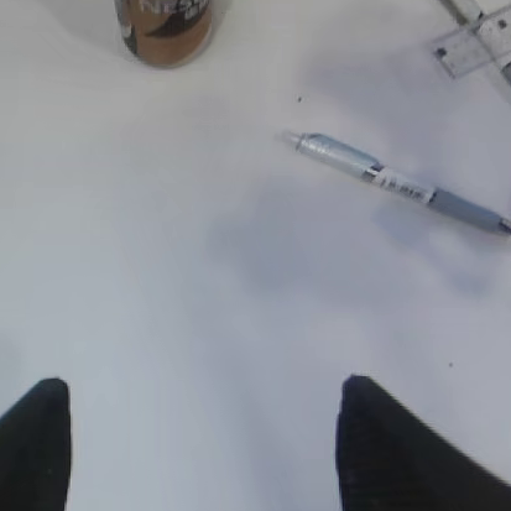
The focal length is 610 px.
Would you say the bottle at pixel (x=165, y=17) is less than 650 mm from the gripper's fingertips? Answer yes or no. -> yes
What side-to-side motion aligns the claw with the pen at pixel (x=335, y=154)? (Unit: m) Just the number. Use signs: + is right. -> 0.081
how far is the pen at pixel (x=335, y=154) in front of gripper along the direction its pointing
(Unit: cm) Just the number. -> 26.0
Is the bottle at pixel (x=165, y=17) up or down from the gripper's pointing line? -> up
